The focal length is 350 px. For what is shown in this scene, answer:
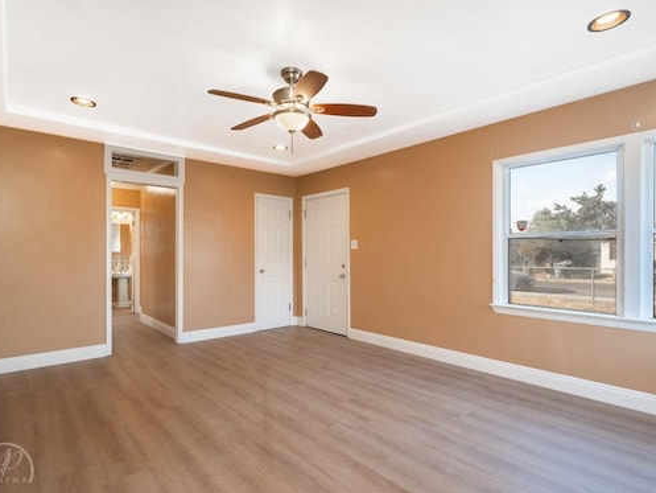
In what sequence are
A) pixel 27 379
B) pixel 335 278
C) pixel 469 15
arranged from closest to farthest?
1. pixel 469 15
2. pixel 27 379
3. pixel 335 278

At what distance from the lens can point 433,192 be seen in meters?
4.28

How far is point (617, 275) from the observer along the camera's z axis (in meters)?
3.07

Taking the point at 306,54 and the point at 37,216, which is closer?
the point at 306,54

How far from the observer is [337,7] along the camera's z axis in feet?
6.95

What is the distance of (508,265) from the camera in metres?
3.77

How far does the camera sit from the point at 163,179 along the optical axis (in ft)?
15.7

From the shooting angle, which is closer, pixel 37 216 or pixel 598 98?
pixel 598 98

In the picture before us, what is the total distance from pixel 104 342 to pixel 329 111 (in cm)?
388

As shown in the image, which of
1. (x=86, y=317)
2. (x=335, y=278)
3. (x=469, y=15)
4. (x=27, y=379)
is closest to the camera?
(x=469, y=15)

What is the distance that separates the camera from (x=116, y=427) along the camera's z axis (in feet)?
8.34

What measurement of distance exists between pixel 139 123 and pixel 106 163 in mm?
854

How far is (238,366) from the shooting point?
3.94 metres

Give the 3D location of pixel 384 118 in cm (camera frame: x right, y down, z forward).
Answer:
(60, -135, 383)

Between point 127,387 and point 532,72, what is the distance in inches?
176

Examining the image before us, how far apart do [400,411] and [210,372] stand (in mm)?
2076

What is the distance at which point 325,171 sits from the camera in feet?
19.0

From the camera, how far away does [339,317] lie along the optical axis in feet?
18.1

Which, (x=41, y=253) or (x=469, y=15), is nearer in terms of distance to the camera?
(x=469, y=15)

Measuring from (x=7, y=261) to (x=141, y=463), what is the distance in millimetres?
3031

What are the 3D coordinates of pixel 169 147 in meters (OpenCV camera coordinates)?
(-2.04, -1.27, 4.56)

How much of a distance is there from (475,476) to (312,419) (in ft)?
3.90

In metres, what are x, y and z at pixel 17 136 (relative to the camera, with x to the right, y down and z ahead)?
(-3.38, -1.19, 3.82)
